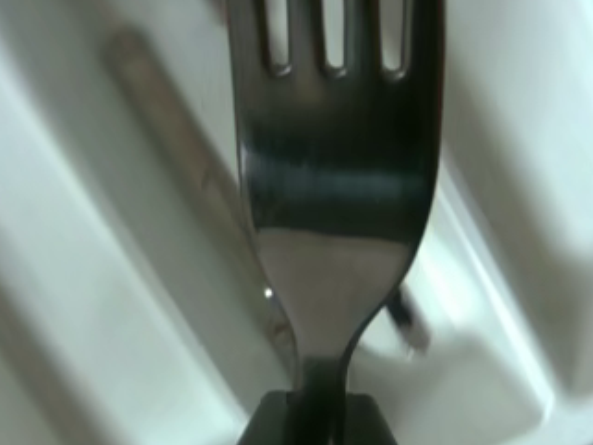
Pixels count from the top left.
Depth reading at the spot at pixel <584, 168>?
24.7 cm
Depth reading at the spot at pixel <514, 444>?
21.9 cm
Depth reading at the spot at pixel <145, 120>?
24.3 cm
